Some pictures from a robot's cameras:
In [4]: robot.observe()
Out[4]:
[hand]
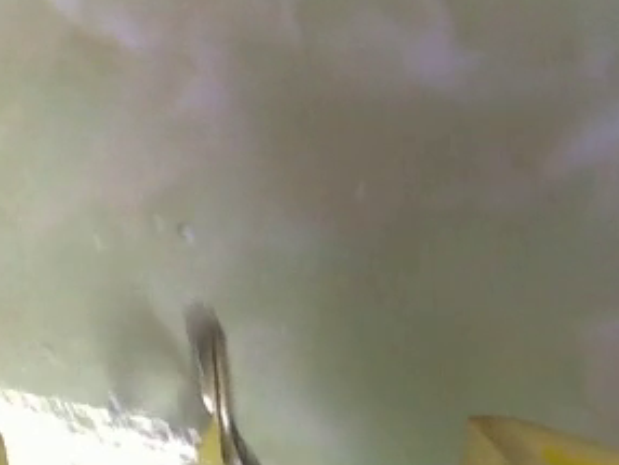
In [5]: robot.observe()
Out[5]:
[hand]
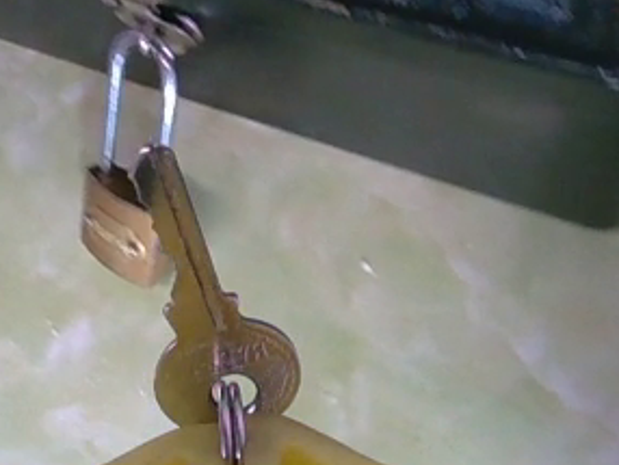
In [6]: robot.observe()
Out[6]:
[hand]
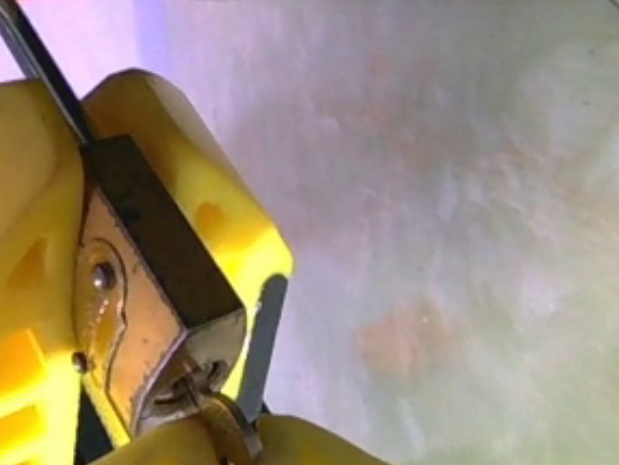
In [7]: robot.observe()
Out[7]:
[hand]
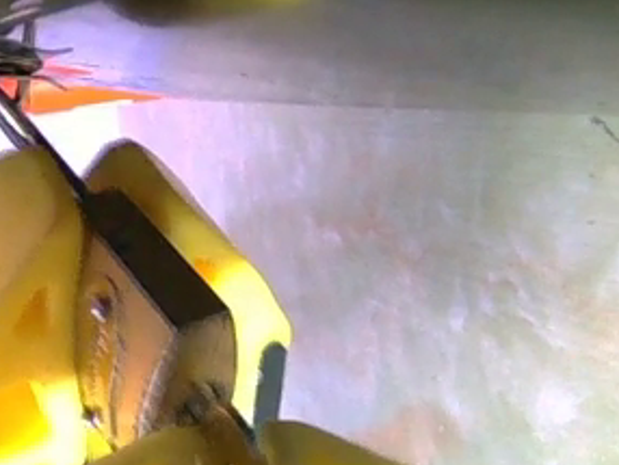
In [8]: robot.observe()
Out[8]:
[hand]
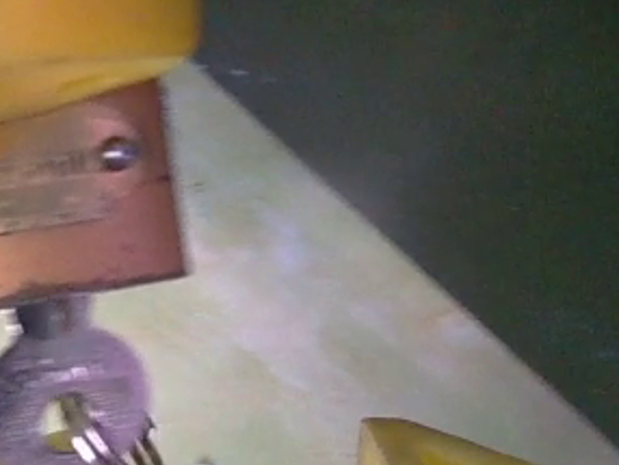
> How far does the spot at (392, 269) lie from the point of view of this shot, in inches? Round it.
about 6 inches
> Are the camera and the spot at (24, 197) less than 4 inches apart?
yep
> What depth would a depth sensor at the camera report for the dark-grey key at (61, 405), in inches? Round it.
about 3 inches
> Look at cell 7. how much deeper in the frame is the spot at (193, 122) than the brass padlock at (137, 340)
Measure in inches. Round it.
about 15 inches
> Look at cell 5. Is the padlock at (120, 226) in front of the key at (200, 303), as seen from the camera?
nope
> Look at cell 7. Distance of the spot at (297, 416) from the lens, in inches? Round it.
about 15 inches
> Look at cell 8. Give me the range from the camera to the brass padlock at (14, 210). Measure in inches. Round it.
about 3 inches
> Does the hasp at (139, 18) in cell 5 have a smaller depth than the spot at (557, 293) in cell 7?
nope
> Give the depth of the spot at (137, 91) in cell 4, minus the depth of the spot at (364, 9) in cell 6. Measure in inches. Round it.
-4 inches
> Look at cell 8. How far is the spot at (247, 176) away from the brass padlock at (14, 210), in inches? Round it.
about 3 inches
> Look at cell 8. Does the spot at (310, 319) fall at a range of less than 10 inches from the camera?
yep
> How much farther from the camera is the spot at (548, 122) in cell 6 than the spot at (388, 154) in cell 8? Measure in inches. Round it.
1 inch
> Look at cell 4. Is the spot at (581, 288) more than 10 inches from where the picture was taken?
nope
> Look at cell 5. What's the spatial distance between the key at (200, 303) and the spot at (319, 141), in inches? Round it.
about 6 inches
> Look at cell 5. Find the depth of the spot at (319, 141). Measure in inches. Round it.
about 10 inches
